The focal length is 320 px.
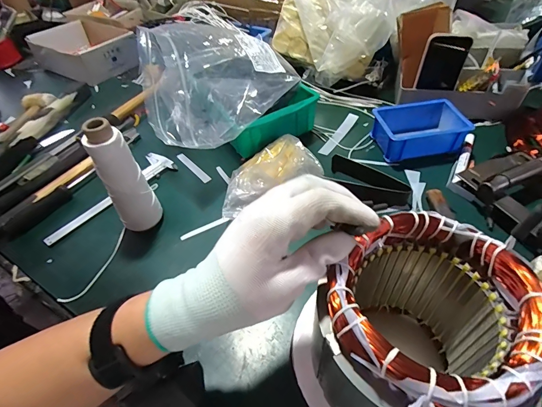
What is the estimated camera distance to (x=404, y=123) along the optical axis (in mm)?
629

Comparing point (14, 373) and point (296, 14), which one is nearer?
point (14, 373)

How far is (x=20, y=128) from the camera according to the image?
2.121 feet

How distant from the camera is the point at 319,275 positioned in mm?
225

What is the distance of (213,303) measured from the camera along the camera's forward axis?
22.3cm

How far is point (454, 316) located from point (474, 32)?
0.594 metres

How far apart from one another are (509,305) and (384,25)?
59.0cm

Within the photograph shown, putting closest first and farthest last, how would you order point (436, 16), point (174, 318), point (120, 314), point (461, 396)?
point (461, 396) → point (174, 318) → point (120, 314) → point (436, 16)

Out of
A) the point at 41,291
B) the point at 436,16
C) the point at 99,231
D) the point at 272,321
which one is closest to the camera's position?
the point at 272,321

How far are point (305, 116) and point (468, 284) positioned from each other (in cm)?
42.9

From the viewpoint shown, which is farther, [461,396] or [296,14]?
[296,14]

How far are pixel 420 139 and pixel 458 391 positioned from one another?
0.449 m

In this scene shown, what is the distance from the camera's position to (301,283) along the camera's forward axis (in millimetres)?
219

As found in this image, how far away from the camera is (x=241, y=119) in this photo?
1.781 ft

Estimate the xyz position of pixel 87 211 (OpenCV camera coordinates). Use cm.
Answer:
(-29.3, 1.3, 52.1)

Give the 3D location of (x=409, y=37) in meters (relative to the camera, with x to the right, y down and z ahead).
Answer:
(0.258, -0.310, 0.603)

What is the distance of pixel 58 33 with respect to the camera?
2.931 ft

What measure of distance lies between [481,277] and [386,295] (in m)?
0.103

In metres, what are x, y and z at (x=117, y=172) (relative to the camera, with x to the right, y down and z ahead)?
(-0.185, -0.037, 0.393)

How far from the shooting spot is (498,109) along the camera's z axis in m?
0.620

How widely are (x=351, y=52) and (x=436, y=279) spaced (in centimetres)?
52.3

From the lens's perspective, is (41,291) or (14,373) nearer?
(14,373)

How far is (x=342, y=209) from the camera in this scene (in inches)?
8.43
